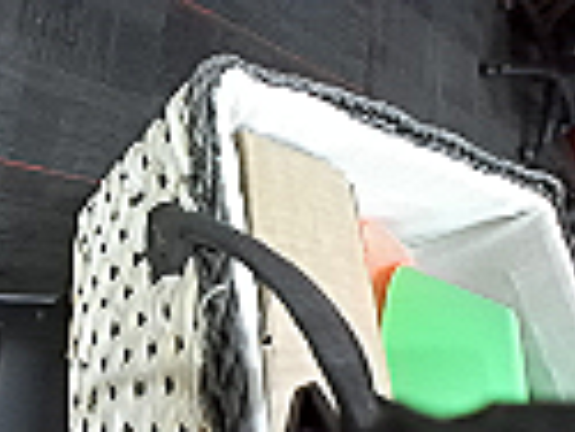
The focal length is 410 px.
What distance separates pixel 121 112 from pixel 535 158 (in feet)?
5.703

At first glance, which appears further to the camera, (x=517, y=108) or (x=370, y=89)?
(x=517, y=108)

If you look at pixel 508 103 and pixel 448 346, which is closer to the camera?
pixel 448 346

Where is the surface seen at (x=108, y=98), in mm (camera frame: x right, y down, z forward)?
(-347, -227, 775)

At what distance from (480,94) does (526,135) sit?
0.410 metres

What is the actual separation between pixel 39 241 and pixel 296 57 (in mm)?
767

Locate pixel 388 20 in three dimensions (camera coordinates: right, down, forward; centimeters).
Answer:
(31.6, -61.7, 134.6)

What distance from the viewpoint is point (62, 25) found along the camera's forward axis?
0.731 meters

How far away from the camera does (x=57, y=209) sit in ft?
2.289

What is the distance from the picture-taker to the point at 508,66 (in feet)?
5.471

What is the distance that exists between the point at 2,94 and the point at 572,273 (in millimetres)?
822

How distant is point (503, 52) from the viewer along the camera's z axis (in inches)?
72.27

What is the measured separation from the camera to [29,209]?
2.199 ft

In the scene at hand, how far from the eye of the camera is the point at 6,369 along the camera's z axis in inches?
16.11

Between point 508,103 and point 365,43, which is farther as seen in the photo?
point 508,103

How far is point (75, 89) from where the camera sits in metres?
0.736

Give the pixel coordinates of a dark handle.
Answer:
(287, 282)

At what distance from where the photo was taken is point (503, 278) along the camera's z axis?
0.413m
